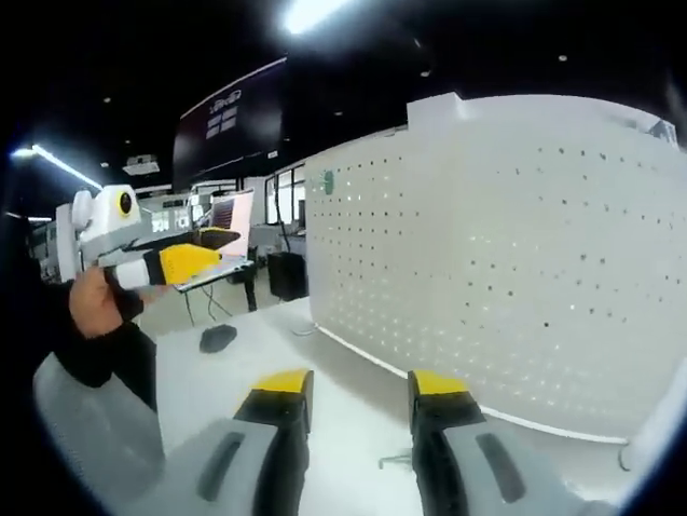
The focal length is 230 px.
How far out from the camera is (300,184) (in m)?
5.081

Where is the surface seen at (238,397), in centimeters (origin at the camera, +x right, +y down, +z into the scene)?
(-16.4, 21.1, 27.4)

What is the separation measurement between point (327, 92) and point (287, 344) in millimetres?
3263

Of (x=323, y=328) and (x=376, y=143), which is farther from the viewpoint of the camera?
(x=323, y=328)

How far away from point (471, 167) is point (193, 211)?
603.8 cm

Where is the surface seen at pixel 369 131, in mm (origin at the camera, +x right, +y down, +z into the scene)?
(426, -2240, 3562)

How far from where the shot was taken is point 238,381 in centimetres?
31.1

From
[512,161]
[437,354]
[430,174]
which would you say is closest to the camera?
[512,161]

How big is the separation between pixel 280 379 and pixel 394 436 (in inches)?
8.46

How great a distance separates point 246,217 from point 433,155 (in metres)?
0.612

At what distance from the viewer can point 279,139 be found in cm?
52.1

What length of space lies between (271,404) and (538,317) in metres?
0.252

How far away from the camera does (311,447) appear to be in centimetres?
19.8

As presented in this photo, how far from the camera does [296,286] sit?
104.53 inches

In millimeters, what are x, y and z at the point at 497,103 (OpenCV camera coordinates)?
(1745, -1832, 1727)

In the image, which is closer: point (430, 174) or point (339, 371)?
point (430, 174)

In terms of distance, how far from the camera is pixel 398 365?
33.2 cm

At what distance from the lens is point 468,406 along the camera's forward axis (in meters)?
0.057

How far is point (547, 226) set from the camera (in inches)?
6.07

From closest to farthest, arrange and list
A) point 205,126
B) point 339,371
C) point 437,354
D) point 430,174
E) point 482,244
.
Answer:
point 482,244, point 430,174, point 437,354, point 339,371, point 205,126

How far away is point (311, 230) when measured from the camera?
0.465m

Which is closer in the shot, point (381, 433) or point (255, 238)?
point (381, 433)

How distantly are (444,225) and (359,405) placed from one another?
26.6 centimetres
